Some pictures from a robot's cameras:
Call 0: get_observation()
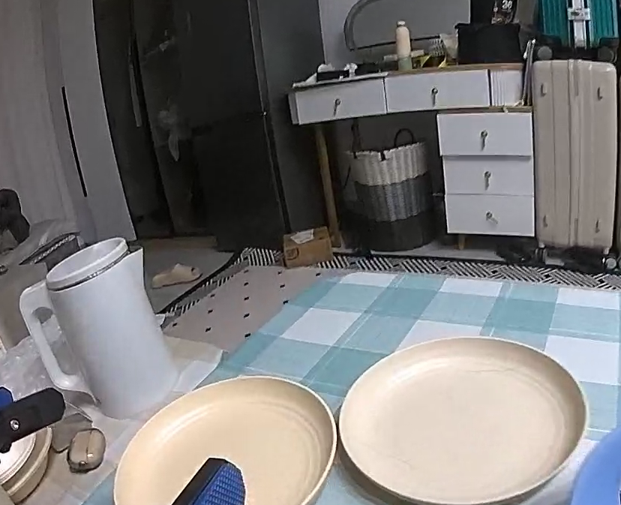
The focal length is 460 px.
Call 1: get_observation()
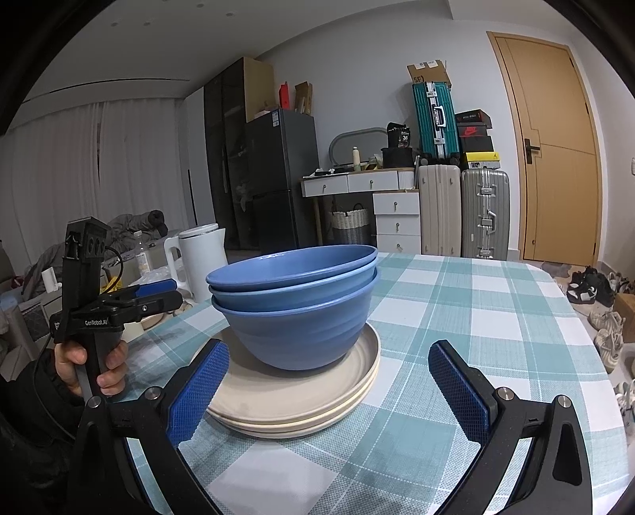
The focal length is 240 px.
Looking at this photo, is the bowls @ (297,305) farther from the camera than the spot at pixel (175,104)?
no
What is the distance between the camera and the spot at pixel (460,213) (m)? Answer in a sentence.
I'd estimate 1.63 m.
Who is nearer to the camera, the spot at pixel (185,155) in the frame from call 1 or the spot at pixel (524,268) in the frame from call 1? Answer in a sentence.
The spot at pixel (524,268) in the frame from call 1 is nearer the lens.
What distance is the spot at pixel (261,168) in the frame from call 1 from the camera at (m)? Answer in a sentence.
The spot at pixel (261,168) in the frame from call 1 sits about 2.36 m away.
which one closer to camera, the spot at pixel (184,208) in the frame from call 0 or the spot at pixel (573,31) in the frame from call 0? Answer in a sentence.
The spot at pixel (573,31) in the frame from call 0 is in front.
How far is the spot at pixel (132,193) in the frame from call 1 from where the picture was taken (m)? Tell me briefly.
2.44 m or so.
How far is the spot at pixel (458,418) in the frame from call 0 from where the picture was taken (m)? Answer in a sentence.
I'd say 0.39 m.
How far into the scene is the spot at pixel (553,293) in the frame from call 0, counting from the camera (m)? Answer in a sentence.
It's 0.56 m away.
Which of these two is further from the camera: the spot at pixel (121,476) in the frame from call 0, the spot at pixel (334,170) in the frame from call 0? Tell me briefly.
the spot at pixel (334,170) in the frame from call 0
